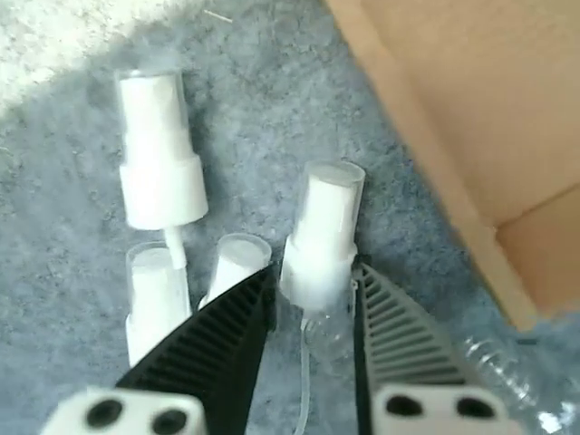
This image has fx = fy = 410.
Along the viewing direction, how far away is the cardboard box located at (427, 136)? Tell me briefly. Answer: Its depth is about 7.6 cm.
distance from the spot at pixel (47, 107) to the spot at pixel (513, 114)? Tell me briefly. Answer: It comes to 13.3 cm.
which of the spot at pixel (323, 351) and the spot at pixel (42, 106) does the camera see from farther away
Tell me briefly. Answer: The spot at pixel (323, 351) sits farther back.
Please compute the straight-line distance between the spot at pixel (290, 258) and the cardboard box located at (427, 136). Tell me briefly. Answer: Roughly 5.8 cm in a straight line.
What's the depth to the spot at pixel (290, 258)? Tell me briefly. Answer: Somewhere near 12.0 cm.
